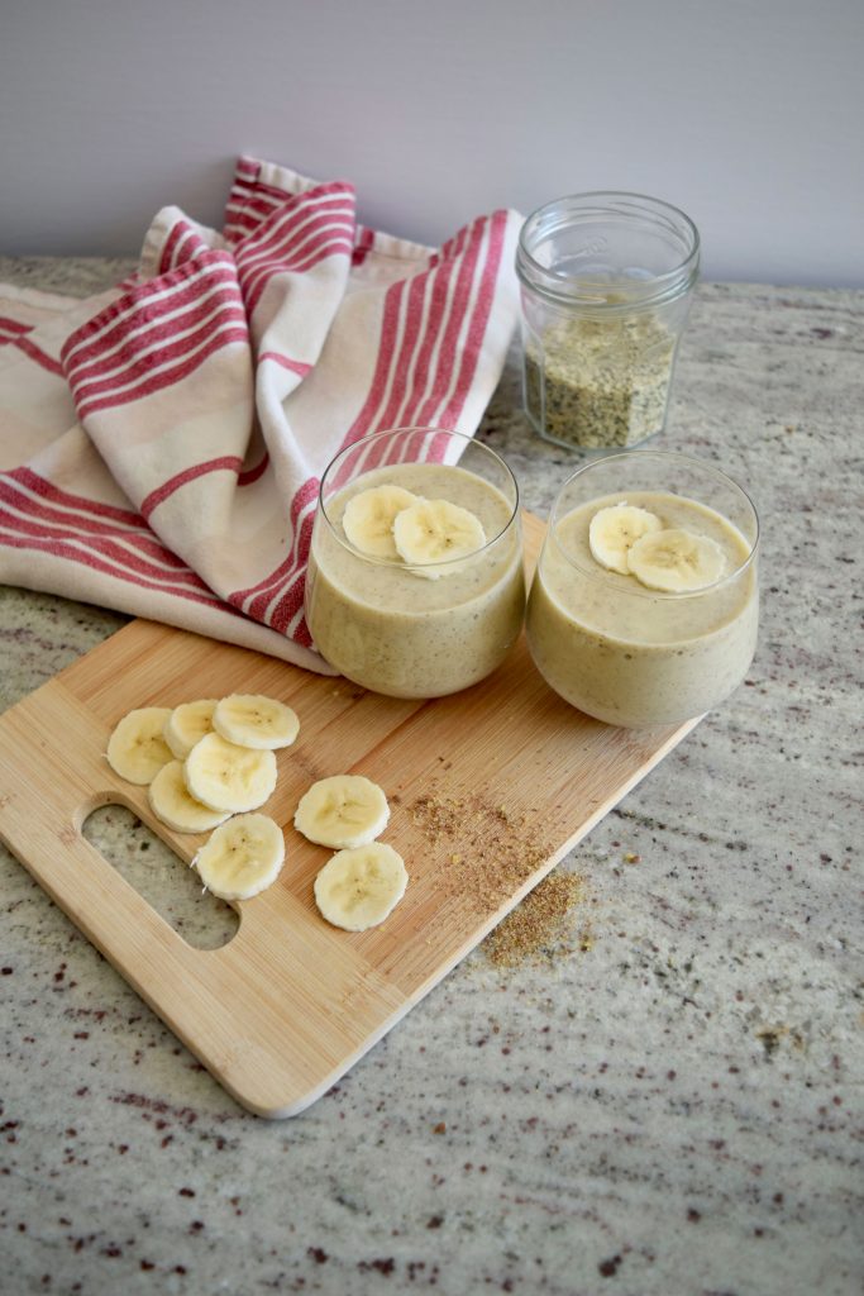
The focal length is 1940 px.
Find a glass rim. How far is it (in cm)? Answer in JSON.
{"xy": [671, 461], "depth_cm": 79.2}
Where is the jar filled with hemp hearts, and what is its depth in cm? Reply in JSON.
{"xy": [604, 317], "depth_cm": 87.2}
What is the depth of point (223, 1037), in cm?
70.4
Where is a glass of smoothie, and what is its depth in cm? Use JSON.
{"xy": [647, 590], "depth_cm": 73.9}
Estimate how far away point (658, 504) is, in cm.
78.2
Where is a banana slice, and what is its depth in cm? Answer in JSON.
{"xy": [677, 560], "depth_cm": 75.2}
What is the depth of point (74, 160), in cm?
99.4
